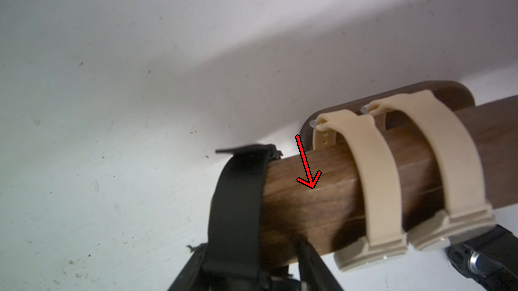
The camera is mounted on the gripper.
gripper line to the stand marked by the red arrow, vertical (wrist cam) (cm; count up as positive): 3.7
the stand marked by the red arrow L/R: right
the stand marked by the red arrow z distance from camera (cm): 7.9
